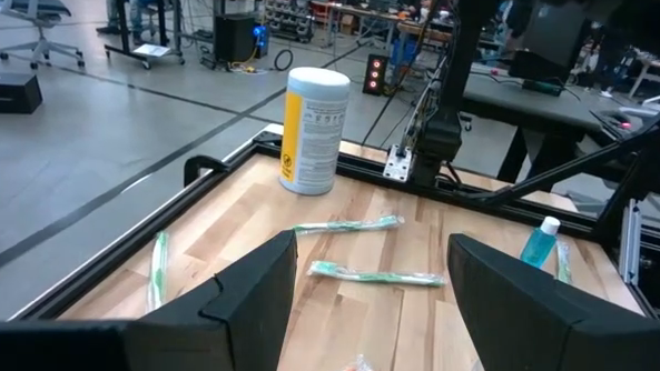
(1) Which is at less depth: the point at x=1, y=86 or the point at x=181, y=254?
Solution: Out of the point at x=1, y=86 and the point at x=181, y=254, closest to the camera is the point at x=181, y=254.
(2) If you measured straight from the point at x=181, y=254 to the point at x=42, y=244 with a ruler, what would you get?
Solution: Straight-line distance, the point at x=181, y=254 to the point at x=42, y=244: 1.58 metres.
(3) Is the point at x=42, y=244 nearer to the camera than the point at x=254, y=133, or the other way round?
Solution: The nearer to the camera, of the point at x=254, y=133 and the point at x=42, y=244, is the point at x=42, y=244.
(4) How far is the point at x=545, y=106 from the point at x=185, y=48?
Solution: The straight-line distance between the point at x=545, y=106 and the point at x=185, y=48 is 4.95 metres.
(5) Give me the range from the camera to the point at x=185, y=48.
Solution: The distance between the lens and the point at x=185, y=48 is 4.90 metres.
